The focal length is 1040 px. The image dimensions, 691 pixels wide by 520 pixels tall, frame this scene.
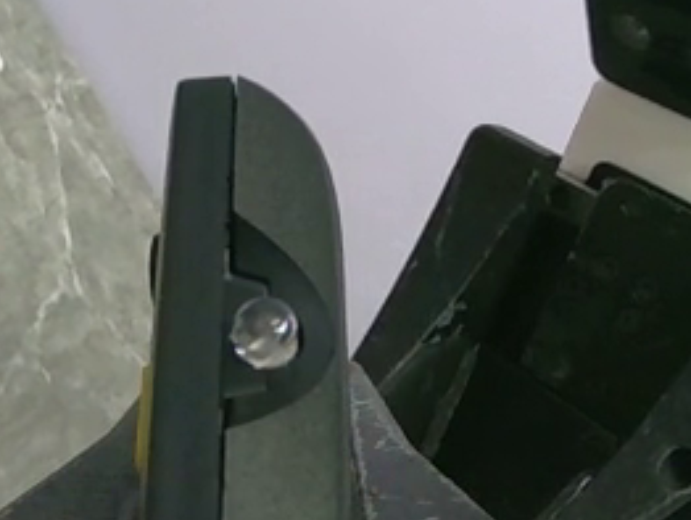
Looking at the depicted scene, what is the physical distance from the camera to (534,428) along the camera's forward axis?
0.24 meters

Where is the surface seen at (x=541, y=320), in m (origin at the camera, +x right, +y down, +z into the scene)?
(0.045, 0.014, 0.240)

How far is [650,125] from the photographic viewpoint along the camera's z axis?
23.4 cm

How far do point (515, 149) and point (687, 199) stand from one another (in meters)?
0.04

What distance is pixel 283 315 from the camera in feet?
0.24

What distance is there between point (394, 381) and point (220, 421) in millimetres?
154

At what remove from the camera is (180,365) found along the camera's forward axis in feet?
0.23

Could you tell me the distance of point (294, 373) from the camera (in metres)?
0.07

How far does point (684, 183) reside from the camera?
230mm

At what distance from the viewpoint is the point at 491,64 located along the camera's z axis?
0.79m

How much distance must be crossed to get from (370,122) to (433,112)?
51 mm

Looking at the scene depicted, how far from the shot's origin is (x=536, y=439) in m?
0.24

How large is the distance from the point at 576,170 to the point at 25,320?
1.354ft

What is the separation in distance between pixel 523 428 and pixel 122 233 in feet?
1.77

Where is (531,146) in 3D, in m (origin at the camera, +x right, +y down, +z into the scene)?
(0.041, -0.025, 0.232)

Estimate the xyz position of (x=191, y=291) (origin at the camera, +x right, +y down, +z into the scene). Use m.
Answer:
(-0.011, 0.002, 0.072)

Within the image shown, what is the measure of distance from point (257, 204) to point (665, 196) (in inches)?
6.64

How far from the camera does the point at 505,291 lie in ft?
0.78
